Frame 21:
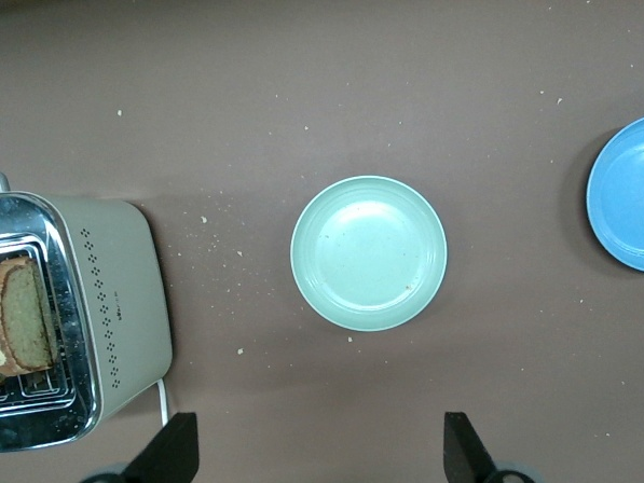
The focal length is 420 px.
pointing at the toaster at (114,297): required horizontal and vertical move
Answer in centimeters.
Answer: 23.7 centimetres left; 0.3 centimetres up.
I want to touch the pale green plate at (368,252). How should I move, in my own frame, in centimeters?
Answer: 3.5 centimetres right; 4.2 centimetres up; 38.4 centimetres forward.
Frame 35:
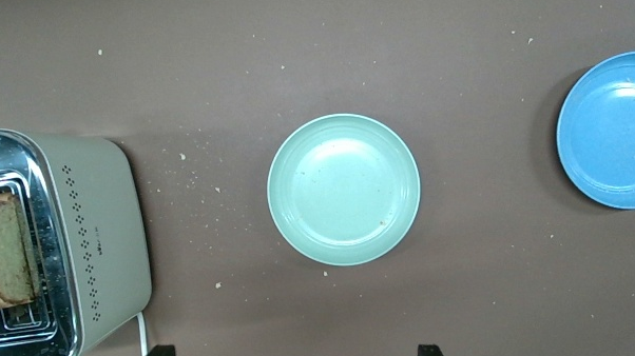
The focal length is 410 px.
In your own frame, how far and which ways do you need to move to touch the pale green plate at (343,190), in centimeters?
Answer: 3.5 centimetres right; 4.1 centimetres up; 38.4 centimetres forward.
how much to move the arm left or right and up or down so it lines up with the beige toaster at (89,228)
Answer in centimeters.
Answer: 23.9 centimetres left; 0.8 centimetres up.
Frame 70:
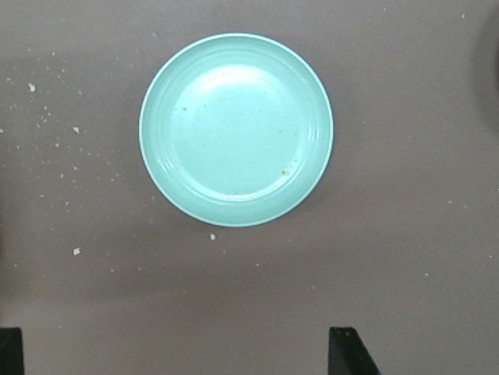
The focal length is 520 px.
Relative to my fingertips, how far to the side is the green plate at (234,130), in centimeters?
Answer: 3.5 centimetres right.
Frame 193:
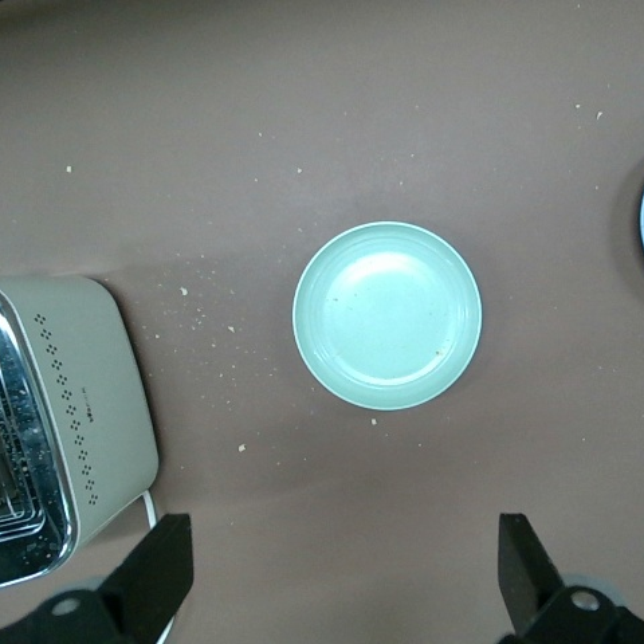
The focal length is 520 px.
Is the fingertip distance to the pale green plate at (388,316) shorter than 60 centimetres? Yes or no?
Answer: Yes.
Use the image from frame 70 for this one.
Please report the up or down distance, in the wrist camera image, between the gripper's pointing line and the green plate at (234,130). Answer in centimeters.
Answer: 4.1 centimetres up.
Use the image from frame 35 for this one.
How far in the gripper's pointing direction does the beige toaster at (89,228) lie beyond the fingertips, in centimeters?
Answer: 26.7 centimetres.
